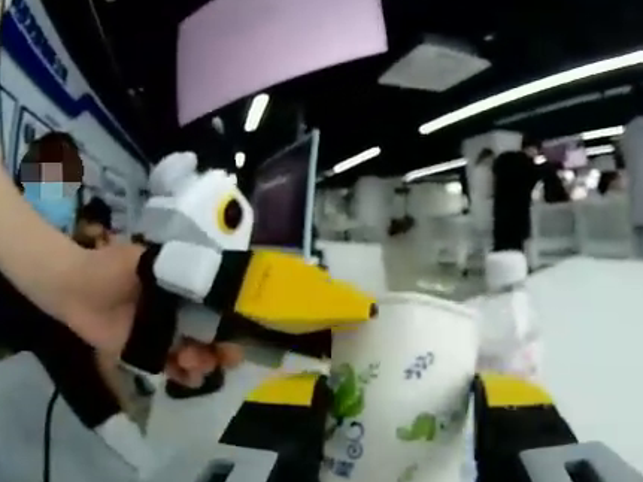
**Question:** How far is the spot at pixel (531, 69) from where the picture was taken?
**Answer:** 292.6 cm

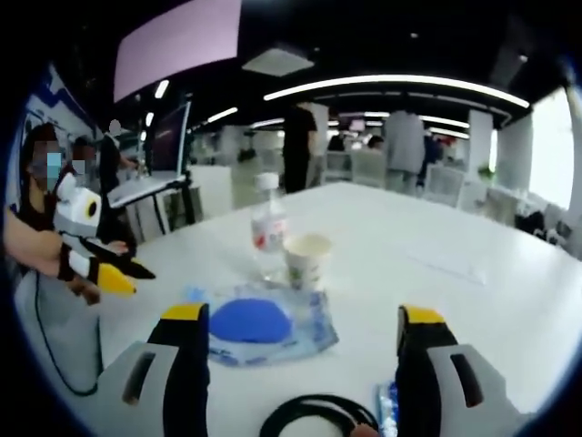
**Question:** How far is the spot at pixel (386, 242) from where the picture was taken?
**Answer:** 43.7 cm

